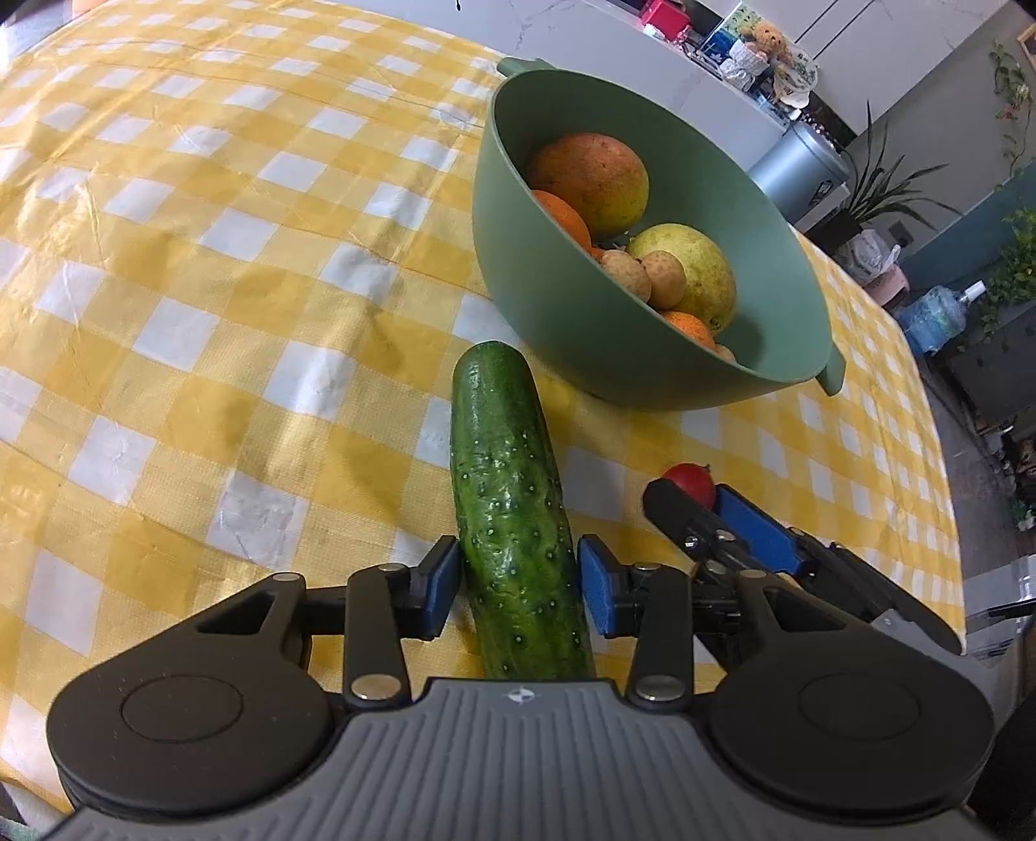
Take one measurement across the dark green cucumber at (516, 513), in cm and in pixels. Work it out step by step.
Actual span ~ 3.3 cm
Endpoints: (457, 524), (563, 505)
Span in pixels = sqrt((563 - 457)**2 + (524 - 505)**2) = 108 px
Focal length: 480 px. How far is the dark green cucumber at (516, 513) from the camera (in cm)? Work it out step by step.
Distance = focal length * actual span / span in pixels = 480 * 3.3 / 108 = 14.7 cm
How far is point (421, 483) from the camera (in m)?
0.173
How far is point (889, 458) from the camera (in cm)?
36.4
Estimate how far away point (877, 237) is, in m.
1.578
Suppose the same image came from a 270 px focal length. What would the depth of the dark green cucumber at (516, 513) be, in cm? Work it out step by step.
Distance = focal length * actual span / span in pixels = 270 * 3.3 / 108 = 8.2 cm
